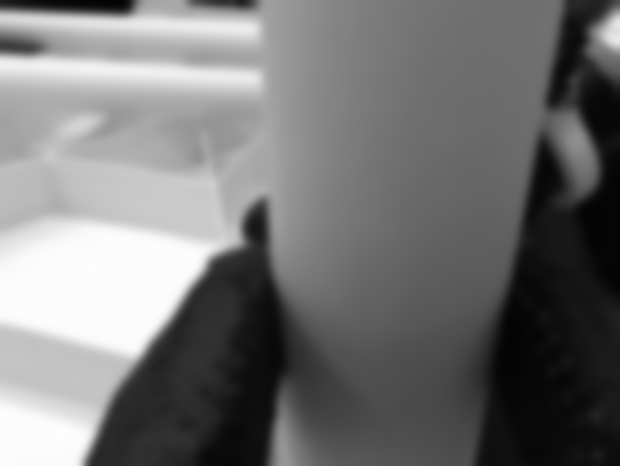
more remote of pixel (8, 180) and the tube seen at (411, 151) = pixel (8, 180)
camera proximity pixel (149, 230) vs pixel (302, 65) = pixel (302, 65)
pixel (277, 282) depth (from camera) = 8.4 cm
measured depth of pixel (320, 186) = 7.2 cm
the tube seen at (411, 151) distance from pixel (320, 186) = 1.2 cm
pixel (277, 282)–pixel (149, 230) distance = 24.7 cm
